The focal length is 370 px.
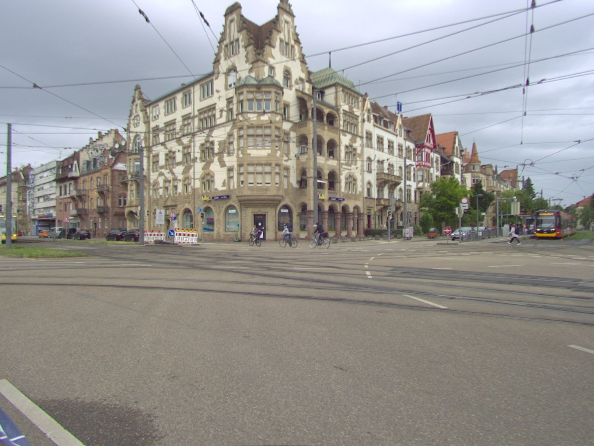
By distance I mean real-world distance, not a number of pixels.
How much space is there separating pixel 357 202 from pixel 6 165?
35.0 meters

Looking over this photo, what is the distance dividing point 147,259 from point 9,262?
6.29m

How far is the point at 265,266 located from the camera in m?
14.6

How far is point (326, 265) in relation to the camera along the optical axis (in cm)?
1485

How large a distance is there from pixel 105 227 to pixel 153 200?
16.6m

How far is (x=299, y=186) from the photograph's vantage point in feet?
134

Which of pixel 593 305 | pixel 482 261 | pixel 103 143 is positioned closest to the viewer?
pixel 593 305

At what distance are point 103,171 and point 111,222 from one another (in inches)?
350

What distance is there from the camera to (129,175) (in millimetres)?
52215

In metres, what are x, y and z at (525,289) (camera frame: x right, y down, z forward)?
(5.28, 1.49, 8.83)

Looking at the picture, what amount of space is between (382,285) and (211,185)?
34938mm

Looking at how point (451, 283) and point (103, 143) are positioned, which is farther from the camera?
point (103, 143)

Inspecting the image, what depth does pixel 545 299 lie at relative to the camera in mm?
7460

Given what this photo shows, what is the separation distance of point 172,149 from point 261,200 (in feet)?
58.1

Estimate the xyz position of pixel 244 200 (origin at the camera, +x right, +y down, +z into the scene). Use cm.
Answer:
(-523, -214, 3626)

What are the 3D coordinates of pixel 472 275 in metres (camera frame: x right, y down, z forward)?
(5.30, 1.56, 11.50)

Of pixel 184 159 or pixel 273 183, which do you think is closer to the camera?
pixel 273 183

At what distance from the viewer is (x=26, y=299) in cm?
758

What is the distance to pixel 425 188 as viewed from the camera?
217 ft

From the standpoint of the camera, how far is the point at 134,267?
14.4 metres

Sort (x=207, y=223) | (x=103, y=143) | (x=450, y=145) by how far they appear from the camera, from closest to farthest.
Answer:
(x=207, y=223) < (x=103, y=143) < (x=450, y=145)

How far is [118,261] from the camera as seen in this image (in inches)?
688
